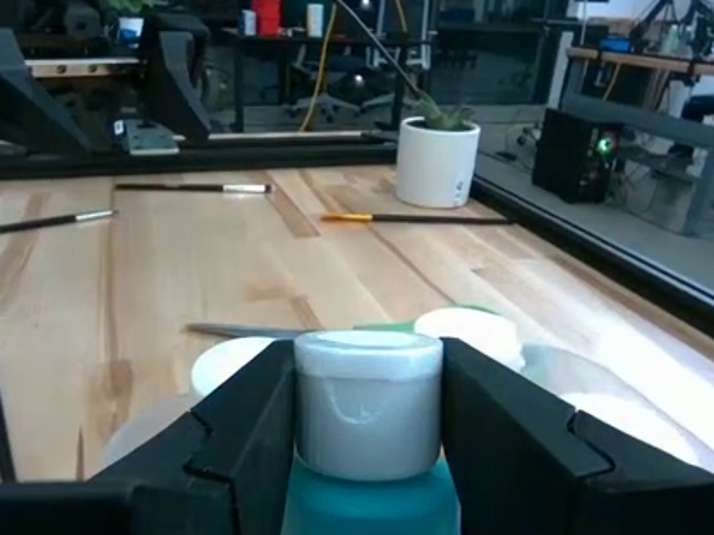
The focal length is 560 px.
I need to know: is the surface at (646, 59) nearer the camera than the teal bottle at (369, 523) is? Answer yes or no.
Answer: no
